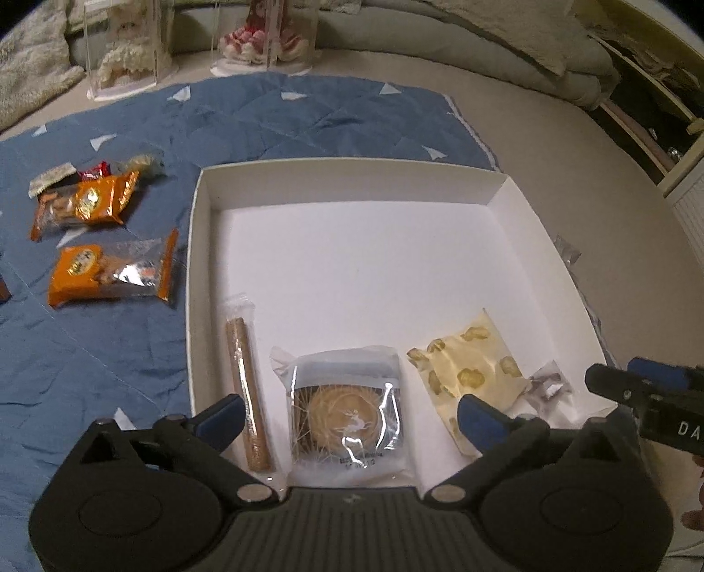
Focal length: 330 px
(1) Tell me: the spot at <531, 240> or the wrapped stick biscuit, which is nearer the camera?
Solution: The wrapped stick biscuit.
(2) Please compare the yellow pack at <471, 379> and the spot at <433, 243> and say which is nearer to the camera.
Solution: The yellow pack at <471, 379>.
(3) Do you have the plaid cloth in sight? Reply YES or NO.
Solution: NO.
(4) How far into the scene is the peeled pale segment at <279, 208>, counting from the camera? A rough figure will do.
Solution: This photo doesn't show any peeled pale segment.
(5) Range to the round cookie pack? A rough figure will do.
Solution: 0.19 m.
